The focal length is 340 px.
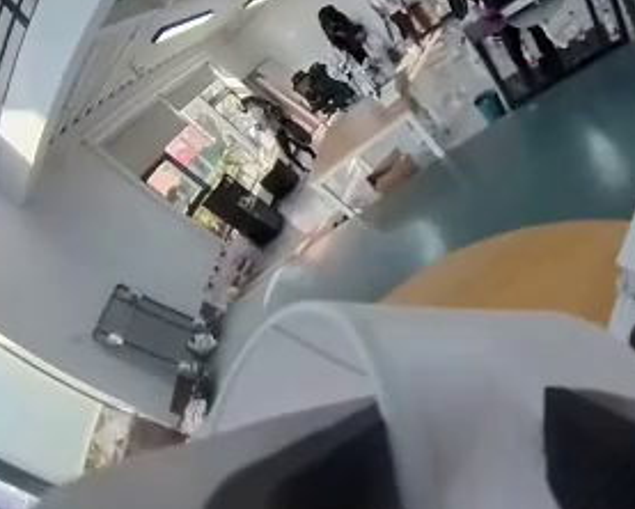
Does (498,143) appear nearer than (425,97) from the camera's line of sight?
Yes

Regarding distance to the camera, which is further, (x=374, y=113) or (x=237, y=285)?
(x=237, y=285)

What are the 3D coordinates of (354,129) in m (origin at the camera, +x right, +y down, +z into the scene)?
(0.232, -0.916, 2.464)

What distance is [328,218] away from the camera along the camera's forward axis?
11.020 feet

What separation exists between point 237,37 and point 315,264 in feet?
14.072

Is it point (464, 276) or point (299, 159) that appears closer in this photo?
point (464, 276)

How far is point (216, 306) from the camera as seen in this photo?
3.990 meters

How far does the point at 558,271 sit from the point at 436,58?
384.4 centimetres

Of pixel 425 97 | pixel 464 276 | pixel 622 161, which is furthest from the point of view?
pixel 425 97

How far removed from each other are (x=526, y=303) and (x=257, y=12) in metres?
5.911

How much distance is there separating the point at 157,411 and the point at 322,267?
2055mm

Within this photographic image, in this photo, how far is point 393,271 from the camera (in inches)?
77.51

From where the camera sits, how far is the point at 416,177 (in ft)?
7.944

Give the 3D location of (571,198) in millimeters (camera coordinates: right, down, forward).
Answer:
(1073, -239, 1183)

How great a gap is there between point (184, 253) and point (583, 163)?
396.8 cm

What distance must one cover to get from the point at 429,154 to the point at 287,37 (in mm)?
3858

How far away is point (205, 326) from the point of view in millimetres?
3743

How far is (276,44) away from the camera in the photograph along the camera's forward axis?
199.16 inches

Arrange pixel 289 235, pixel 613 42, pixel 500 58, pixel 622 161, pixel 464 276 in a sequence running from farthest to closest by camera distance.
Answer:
1. pixel 289 235
2. pixel 500 58
3. pixel 613 42
4. pixel 622 161
5. pixel 464 276

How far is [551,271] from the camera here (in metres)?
0.397

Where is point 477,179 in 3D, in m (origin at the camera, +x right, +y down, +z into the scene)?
(0.906, -0.437, 1.806)

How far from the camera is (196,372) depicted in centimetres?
333.0

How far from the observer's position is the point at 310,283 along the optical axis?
2748mm
